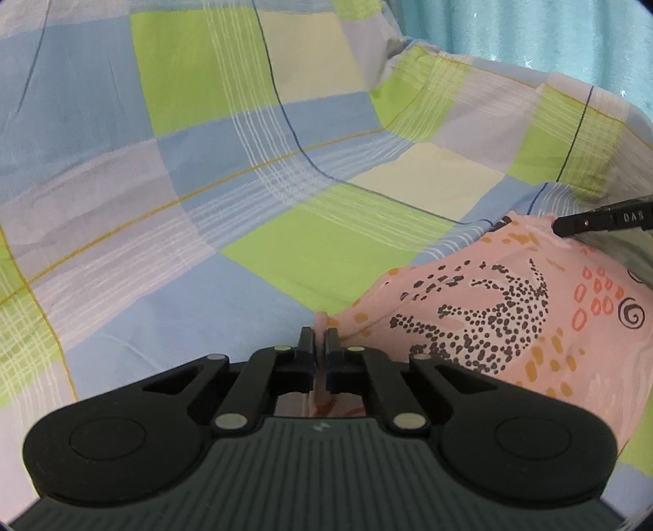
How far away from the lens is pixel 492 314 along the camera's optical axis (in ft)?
0.518

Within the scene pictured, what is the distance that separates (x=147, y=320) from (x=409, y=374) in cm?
20.0

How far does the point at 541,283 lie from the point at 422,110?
0.373 m

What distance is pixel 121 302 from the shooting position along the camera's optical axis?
8.50 inches

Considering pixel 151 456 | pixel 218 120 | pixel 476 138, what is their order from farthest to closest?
pixel 476 138, pixel 218 120, pixel 151 456

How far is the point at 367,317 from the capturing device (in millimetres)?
175

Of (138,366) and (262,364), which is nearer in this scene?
(262,364)

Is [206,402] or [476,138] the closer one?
[206,402]

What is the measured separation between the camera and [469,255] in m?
0.198

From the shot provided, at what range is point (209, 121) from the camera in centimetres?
28.5

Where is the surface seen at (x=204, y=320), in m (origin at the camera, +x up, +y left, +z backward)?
(-0.039, 0.088, -0.205)

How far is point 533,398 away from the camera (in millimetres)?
59

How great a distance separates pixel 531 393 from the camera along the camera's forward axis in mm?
61

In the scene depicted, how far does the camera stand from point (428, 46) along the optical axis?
1.377 feet

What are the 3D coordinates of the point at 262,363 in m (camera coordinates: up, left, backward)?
(-0.032, 0.021, -0.093)

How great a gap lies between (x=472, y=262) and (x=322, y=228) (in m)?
0.145

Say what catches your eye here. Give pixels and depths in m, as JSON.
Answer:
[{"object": "checked bedsheet", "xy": [245, 163], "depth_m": 0.324}, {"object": "pink patterned garment", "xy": [490, 311], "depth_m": 0.160}]

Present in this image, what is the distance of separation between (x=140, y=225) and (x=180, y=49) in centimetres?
19.1
